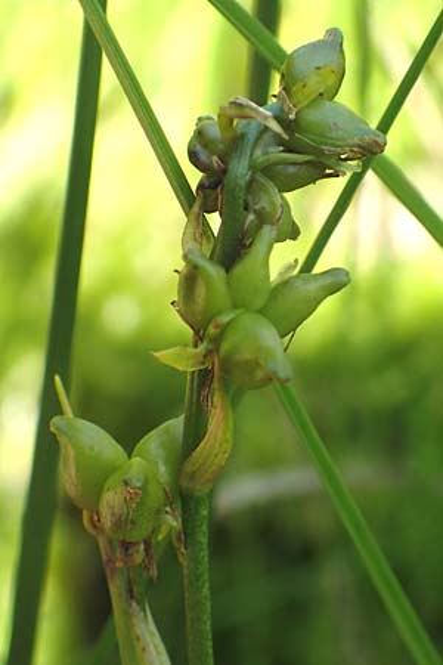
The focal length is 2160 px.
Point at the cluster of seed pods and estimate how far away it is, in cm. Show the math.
Pixel: (232, 294)
Opposite edges: (117, 538), (338, 33)
Size in the image = sqrt((338 - 117)^2 + (538 - 33)^2) = 551 px
True size ≈ 4.3 cm
Depth = focal length * true size / size in the image = 2160 * 4.3 / 551 = 16.9 cm
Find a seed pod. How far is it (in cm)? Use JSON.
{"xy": [334, 132], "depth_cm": 16.6}
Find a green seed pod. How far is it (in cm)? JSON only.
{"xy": [86, 458], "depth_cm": 17.4}
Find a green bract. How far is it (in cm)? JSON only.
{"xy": [210, 445], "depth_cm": 16.8}
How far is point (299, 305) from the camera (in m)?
0.166
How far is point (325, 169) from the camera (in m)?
0.170
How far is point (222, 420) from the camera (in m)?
0.166
